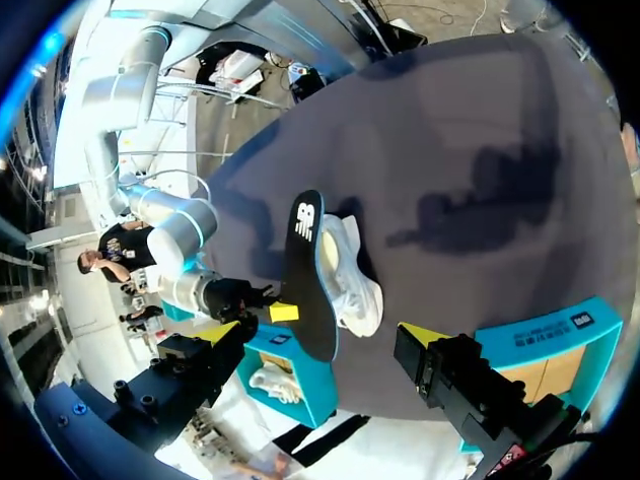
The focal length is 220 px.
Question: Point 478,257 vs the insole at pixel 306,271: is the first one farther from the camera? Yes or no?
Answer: Yes

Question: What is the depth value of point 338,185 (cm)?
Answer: 49

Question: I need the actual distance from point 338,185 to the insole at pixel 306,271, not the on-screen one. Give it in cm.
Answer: 27

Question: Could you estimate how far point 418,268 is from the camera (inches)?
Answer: 16

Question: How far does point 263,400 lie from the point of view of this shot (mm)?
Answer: 625

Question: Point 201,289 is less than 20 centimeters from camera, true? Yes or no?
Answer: No

